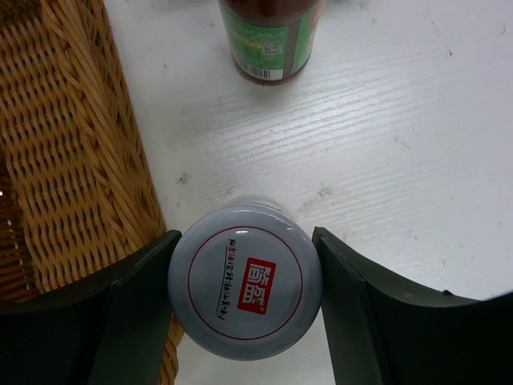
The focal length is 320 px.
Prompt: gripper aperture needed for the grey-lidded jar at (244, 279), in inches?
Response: 2.2

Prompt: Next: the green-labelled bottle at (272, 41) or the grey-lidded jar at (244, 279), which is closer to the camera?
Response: grey-lidded jar

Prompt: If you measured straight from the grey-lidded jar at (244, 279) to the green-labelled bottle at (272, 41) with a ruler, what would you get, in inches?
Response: 4.4

